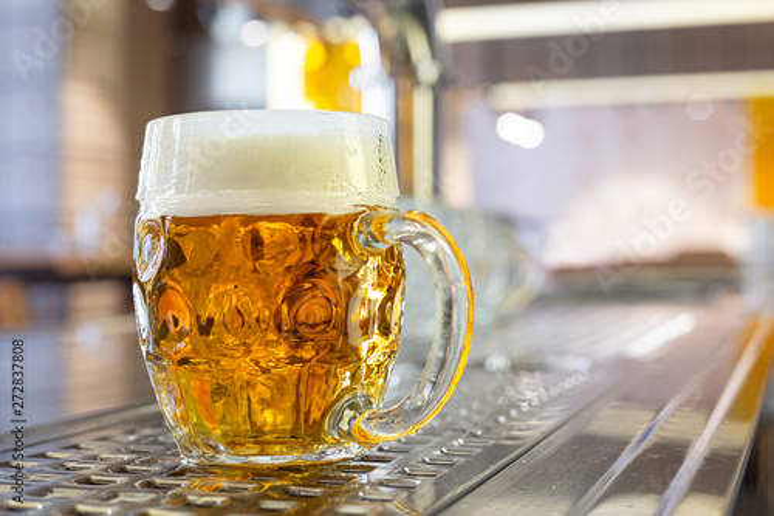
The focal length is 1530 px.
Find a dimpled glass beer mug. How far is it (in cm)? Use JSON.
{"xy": [285, 287], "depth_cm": 58.0}
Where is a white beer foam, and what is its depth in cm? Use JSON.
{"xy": [267, 163], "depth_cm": 58.7}
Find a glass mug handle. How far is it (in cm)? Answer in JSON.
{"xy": [443, 338], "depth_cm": 57.5}
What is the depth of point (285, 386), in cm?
57.8
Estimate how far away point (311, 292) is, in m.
0.584
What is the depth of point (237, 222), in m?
0.582
